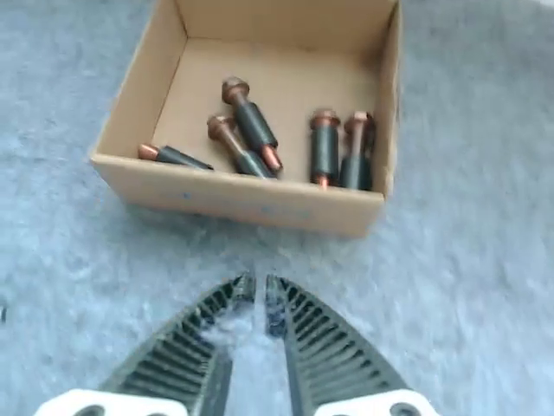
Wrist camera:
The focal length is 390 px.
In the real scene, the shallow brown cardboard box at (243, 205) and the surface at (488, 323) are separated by 15.0cm, point to point.
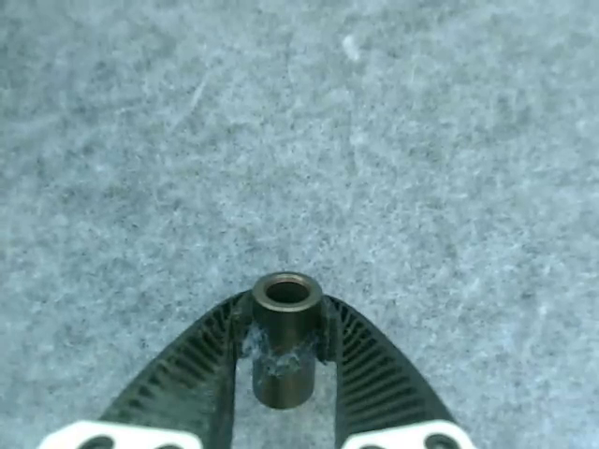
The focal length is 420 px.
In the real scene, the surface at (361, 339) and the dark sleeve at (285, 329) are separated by 1.9cm, point to point.
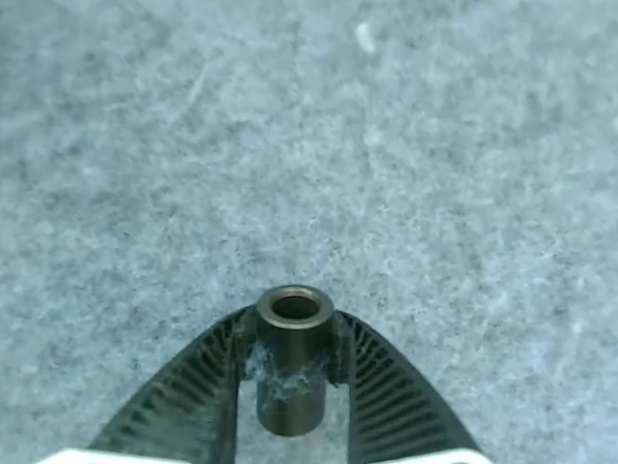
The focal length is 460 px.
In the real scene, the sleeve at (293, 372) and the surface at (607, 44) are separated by 12.8cm, point to point.
